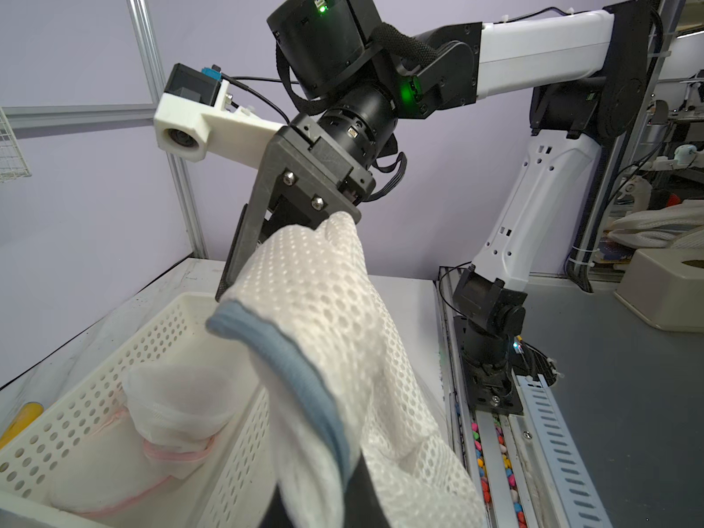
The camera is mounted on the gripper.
Tell me the distance from the camera to pixel (617, 436). Answer in millimetres.

417 mm from the camera.

Tell me the distance from the camera to pixel (46, 41). Answer in millimetres.

474 mm from the camera.

Tell me the distance from the camera to pixel (665, 288). Answer in millimetres.

580 mm from the camera.

Tell me the distance from the camera to pixel (31, 287). Answer in millimetres.

481 mm from the camera.

